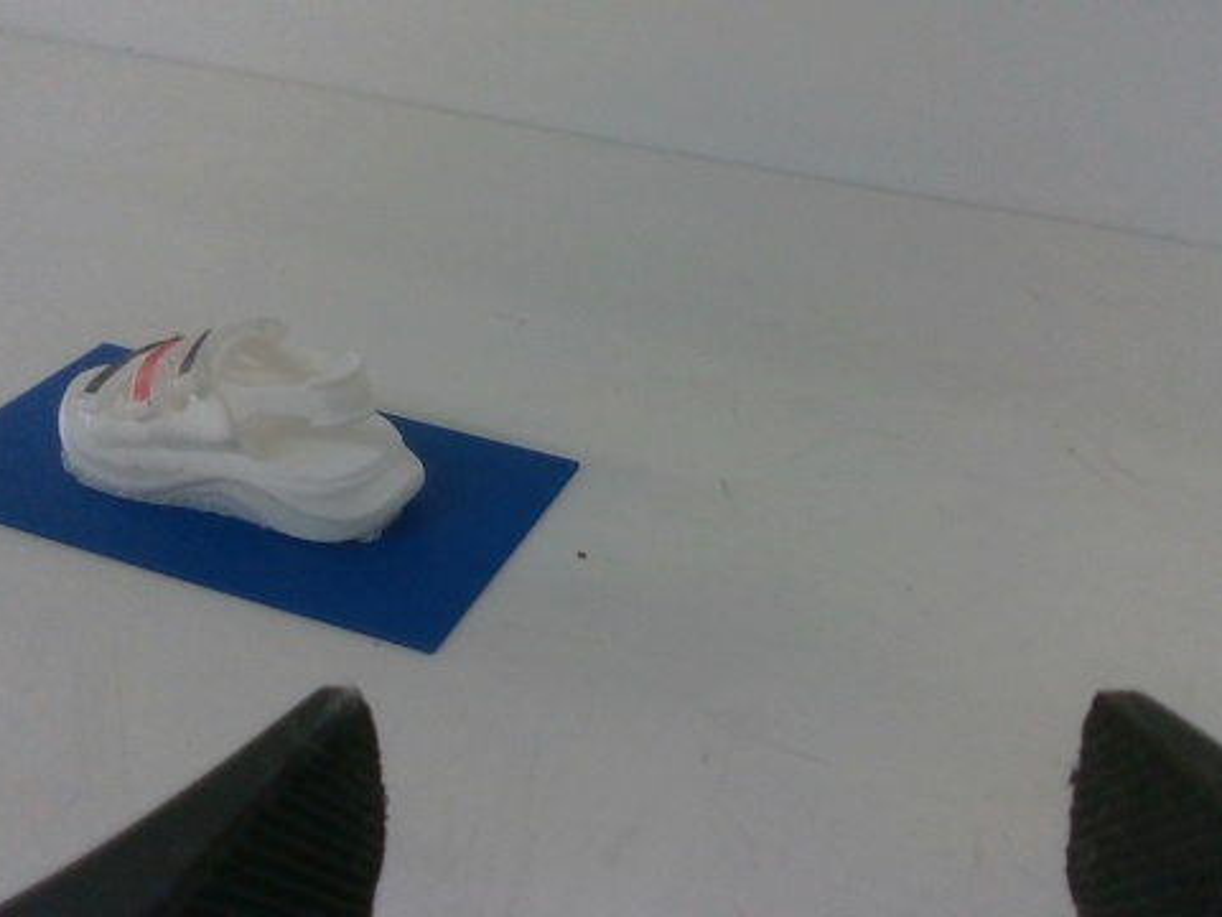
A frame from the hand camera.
Taking its longest dimension, the shoe measures about five inches.
Looking through the camera, the shoe is about thirteen inches away.
In this image, the depth of the mat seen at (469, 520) is roughly fourteen inches.
